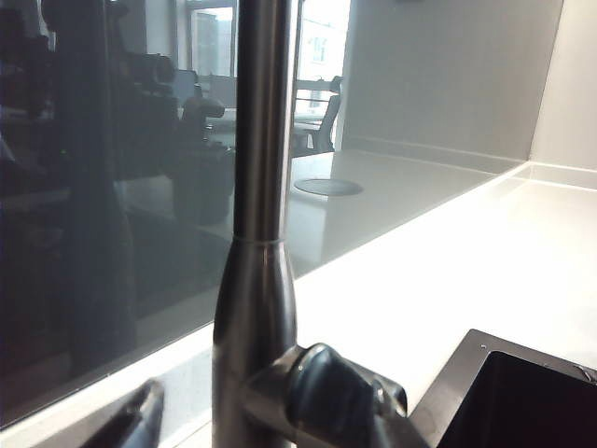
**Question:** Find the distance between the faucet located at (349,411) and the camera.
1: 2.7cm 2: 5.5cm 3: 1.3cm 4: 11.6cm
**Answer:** 4

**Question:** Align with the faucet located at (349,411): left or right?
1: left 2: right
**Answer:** 2

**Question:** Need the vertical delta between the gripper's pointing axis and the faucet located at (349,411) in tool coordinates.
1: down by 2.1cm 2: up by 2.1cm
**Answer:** 1

